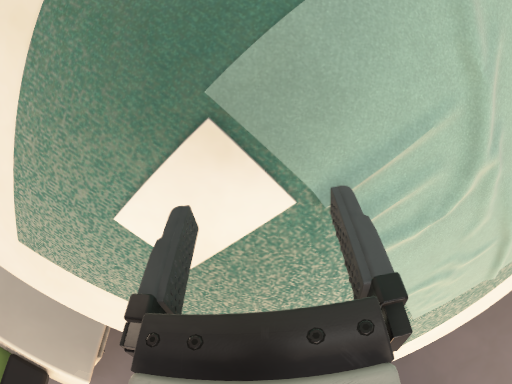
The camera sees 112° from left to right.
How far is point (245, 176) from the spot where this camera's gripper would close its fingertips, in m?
0.06

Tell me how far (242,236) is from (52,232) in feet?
0.70

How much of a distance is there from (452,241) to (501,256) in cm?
13.9

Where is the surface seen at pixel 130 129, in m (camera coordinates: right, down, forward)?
(-0.085, -0.042, 0.161)

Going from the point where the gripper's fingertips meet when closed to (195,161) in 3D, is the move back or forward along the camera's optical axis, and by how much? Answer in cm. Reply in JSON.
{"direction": "forward", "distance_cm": 4.4}

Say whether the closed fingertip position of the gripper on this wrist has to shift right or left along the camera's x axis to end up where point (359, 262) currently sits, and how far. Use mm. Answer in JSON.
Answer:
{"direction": "right", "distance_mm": 34}

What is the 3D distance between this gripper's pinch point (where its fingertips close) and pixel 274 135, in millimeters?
57

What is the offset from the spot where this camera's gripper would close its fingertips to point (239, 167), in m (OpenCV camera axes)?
(-0.014, -0.025, 0.047)

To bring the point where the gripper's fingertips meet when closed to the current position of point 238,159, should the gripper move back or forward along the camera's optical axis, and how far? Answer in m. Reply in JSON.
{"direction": "forward", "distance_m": 0.043}

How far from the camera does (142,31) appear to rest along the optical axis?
123mm

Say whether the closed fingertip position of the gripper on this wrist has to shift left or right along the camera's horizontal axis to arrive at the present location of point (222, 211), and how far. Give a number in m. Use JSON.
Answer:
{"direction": "left", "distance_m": 0.028}

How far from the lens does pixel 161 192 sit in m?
0.19

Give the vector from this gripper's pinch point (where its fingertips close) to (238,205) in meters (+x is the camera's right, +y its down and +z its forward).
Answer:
(-0.016, 0.002, 0.067)

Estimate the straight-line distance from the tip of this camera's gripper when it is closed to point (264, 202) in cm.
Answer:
6.5

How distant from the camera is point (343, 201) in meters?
0.11

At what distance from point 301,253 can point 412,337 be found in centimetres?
41.9

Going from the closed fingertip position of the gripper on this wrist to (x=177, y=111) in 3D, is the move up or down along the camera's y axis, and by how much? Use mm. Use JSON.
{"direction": "up", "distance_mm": 59}

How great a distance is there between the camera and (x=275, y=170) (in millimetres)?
182

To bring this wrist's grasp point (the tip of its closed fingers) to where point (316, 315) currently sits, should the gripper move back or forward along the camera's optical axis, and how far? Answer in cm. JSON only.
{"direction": "back", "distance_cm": 6.8}

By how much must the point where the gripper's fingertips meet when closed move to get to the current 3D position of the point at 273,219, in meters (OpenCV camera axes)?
(0.012, 0.014, 0.080)
